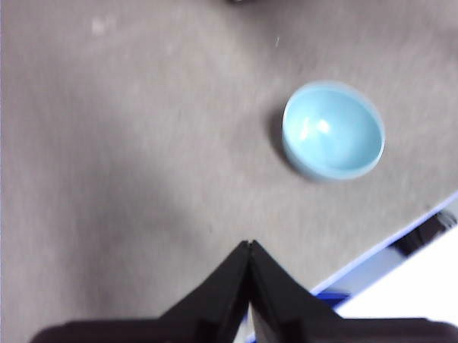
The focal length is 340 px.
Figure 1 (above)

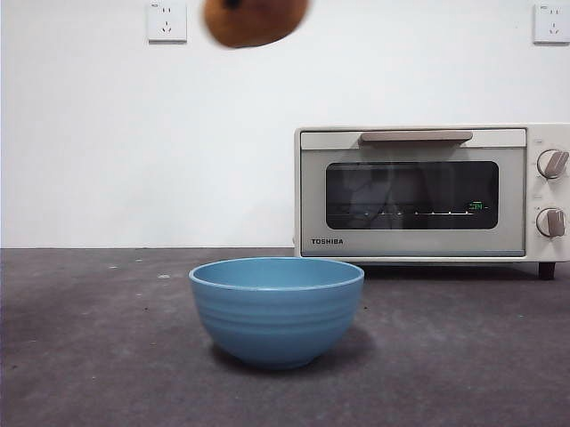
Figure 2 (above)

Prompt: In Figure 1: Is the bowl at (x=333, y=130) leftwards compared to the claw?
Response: no

